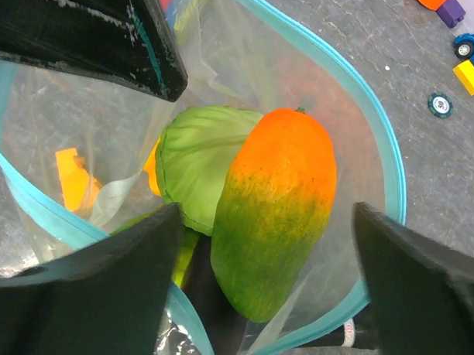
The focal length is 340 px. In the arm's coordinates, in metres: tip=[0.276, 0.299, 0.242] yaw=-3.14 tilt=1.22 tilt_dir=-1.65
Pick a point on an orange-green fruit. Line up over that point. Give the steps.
Orange-green fruit: pixel (276, 200)
Spot straight below the gripper: (261, 214)
Error right in the picture ≈ 0.006 m
Error up in the picture ≈ 0.006 m
Picture right, in the arm's axes = (cos(yaw), sin(yaw)) = (cos(-3.14), sin(-3.14)) = (-1.000, -0.002)
Picture up, in the arm's axes = (-sin(yaw), cos(yaw)) = (0.002, -1.000)
Move = error right × picture right + error up × picture up = 0.006 × (-1.000, -0.002) + 0.006 × (0.002, -1.000) = (-0.006, -0.006) m
Goal = tip + move = (0.276, 0.299) + (-0.006, -0.006) = (0.270, 0.293) m
Distance to move = √((-0.006)² + (-0.006)²) = 0.008 m
Lined up already (within 0.02 m)? 0.008 < 0.02, so yes
